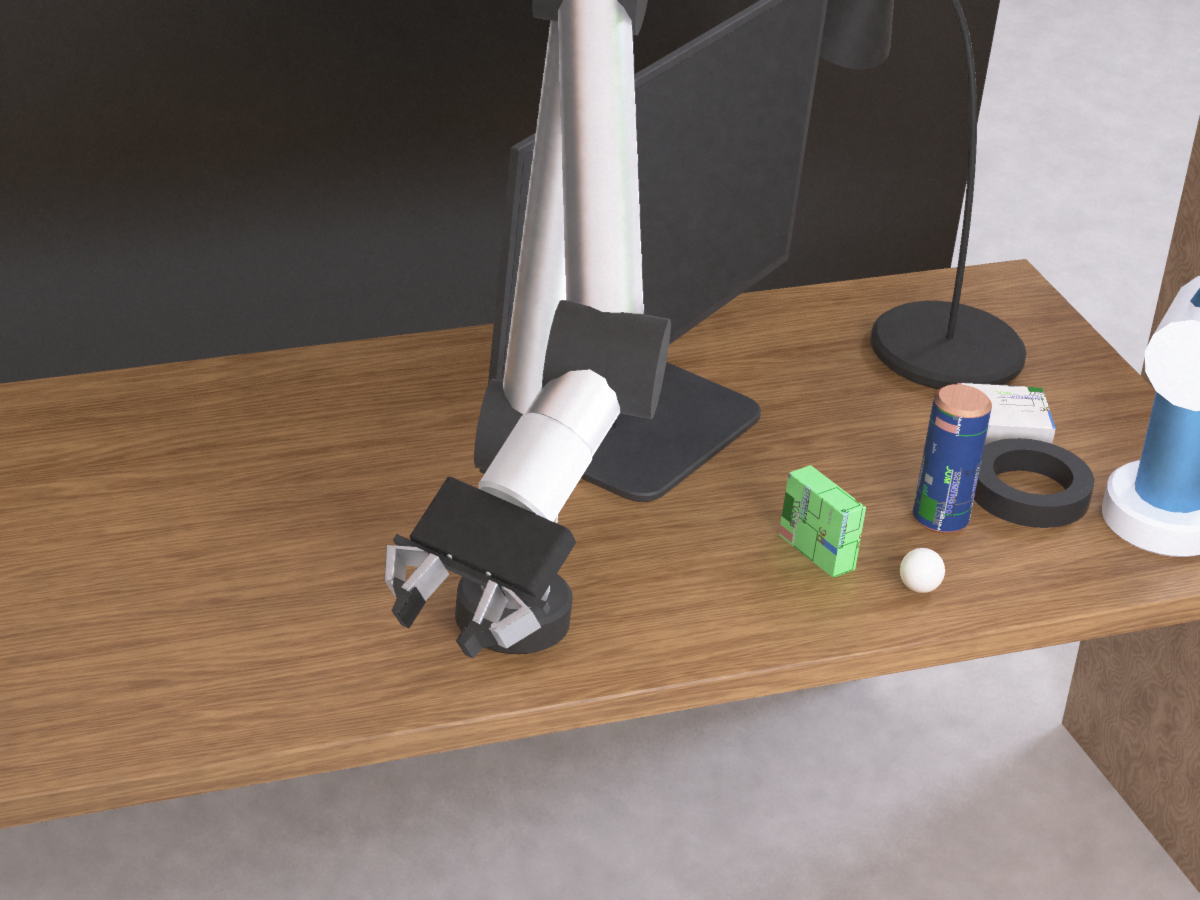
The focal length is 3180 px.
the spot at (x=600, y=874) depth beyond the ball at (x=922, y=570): 0.69 metres
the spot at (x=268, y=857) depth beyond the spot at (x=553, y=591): 0.75 metres
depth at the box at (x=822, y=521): 2.84 metres
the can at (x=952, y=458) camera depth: 2.88 metres
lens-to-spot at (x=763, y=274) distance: 3.14 metres
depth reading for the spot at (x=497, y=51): 3.18 metres
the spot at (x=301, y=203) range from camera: 3.19 metres
